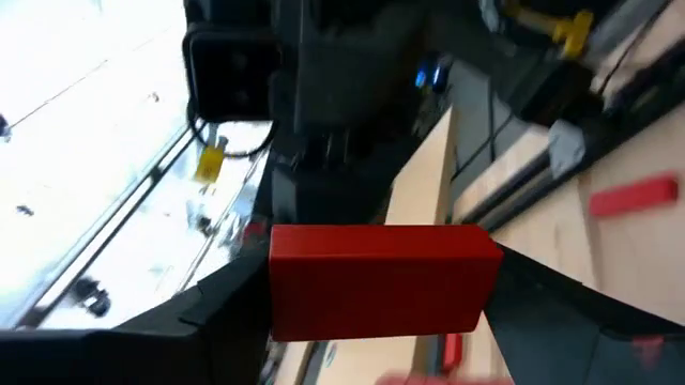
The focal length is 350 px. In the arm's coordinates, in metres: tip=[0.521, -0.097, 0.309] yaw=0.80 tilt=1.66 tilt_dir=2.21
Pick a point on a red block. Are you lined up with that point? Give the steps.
Red block: at (382, 280)
Where the gripper would land if it went straight down: below the image
Gap right in the image ≈ 0.000 m
Gap up in the image ≈ -0.022 m, after correcting for the viewing angle (in raw pixels, the point is above the landing spot)
Image right, in the arm's axes = (cos(yaw), sin(yaw)) = (cos(0.80), sin(0.80)) = (0.697, 0.717)
Image up, in the arm's axes = (-sin(yaw), cos(yaw)) = (-0.717, 0.697)
Move = gap right * image right + gap up * image up = 0.000 * (0.697, 0.717) + (-0.022) * (-0.717, 0.697) = (0.016, -0.015) m
Goal = tip + move = (0.521, -0.097) + (0.016, -0.015) = (0.537, -0.112) m
Length of the move = sqrt(0.016^2 + (-0.015)^2) = 0.022 m
Lined up (within 0.02 m)? 0.022 >= 0.02, so no
